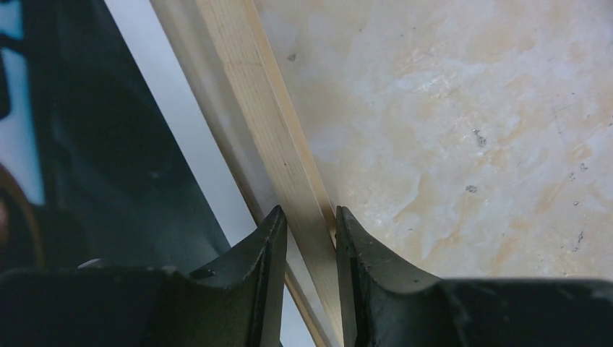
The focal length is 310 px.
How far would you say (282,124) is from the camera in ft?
0.444

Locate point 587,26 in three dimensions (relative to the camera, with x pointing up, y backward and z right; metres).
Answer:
(0.068, -0.143, 0.127)

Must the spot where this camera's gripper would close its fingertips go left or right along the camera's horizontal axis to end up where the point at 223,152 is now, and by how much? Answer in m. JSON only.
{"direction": "left", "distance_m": 0.042}

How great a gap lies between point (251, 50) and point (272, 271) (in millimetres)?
90

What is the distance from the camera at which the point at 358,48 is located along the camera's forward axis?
0.141 meters

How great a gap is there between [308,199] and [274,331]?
0.065m

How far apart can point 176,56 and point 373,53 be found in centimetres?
8.8

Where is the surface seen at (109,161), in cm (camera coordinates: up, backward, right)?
(0.6, -14.5, -9.5)

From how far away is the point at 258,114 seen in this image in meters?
0.134

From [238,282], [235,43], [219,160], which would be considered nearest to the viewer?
[238,282]

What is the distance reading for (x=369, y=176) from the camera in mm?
153

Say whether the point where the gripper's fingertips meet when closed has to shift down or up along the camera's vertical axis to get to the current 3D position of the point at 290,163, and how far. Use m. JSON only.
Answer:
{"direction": "up", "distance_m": 0.024}

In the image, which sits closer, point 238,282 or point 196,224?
point 238,282

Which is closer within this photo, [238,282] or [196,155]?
[238,282]

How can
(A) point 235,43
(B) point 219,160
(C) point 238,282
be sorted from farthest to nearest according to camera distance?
(B) point 219,160 → (A) point 235,43 → (C) point 238,282

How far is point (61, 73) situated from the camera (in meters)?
0.136

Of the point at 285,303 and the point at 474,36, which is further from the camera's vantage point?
the point at 285,303

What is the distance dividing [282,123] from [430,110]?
2.79 inches

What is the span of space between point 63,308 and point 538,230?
0.196 metres

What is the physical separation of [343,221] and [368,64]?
0.073 meters

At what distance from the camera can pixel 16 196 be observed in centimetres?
14.6

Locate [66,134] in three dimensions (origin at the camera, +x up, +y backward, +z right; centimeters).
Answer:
(1.8, -14.2, -11.2)

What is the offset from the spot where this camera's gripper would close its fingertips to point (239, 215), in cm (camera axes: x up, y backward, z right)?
(-0.2, -0.5, -3.6)

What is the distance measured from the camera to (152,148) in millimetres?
145

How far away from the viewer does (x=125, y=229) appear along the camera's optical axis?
0.152 metres

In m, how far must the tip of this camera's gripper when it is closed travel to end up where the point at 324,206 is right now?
0.007

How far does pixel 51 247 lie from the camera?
15.2 centimetres
